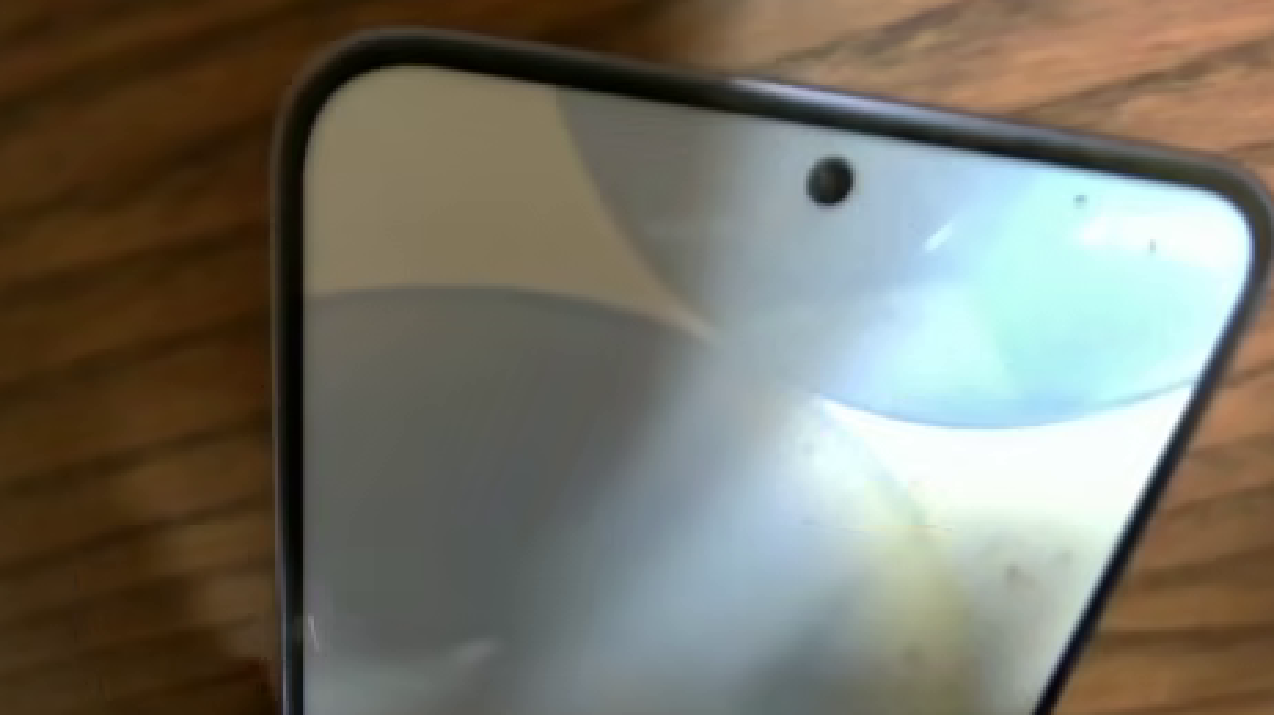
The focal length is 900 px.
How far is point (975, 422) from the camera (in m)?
0.08
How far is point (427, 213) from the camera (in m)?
0.07
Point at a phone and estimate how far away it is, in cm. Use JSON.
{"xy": [755, 345], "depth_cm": 7.1}
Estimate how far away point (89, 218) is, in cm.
6.7
